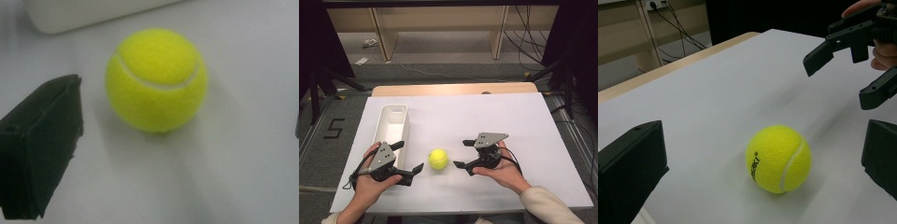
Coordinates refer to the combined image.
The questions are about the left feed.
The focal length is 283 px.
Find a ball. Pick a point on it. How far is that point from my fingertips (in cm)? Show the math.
Where the fingertips would meet: at (185, 91), depth ≈ 11.2 cm
Ball: at (156, 81), depth ≈ 15.7 cm
Forward = object depth − fingertip depth = 15.7 − 11.2 = 4.5 cm
Right of the fingertips ≈ -1.2 cm
Down from the fingertips ≈ -0.3 cm
Straight-line distance = √(forward² + right² + down²) = √(4.5² + (-1.2)² + (-0.3)²) = 4.7 cm
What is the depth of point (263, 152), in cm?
18.5
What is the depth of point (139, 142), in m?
0.193
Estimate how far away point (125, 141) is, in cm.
19.4
